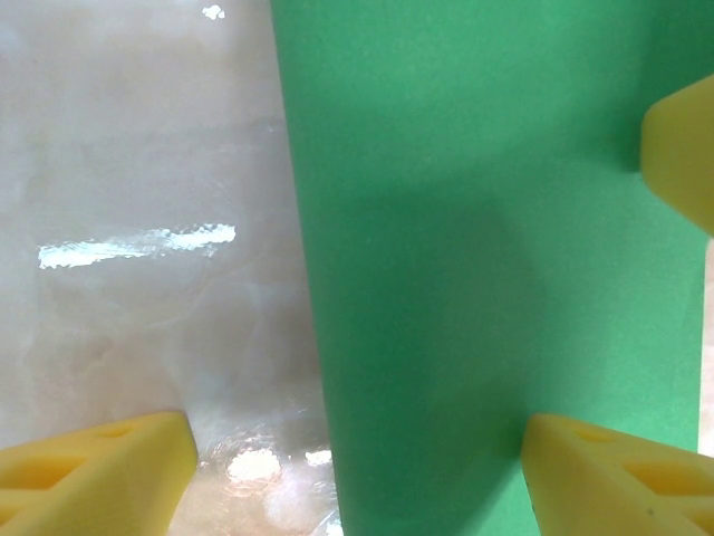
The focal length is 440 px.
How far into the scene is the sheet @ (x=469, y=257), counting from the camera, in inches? Somewhere near 3.4 inches.
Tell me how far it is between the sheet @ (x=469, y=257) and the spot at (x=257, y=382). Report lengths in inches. Best guess: 2.0 inches.
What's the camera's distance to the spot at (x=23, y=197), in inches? 3.0 inches, roughly.
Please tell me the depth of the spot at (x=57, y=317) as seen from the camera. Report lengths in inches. Its depth is about 3.2 inches.
